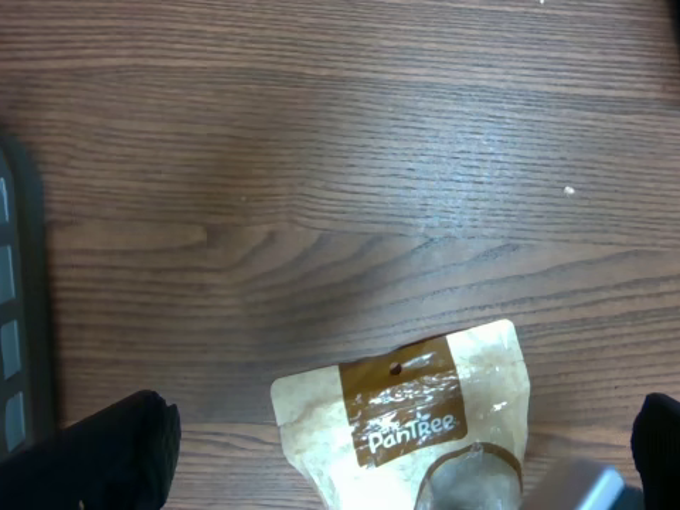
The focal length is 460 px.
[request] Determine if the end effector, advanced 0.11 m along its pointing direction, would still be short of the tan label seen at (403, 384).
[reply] Yes
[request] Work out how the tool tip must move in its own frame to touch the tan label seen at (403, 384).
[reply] Right by 0.009 m, down by 0.117 m, forward by 0.142 m
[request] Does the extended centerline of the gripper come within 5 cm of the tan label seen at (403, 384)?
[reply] No
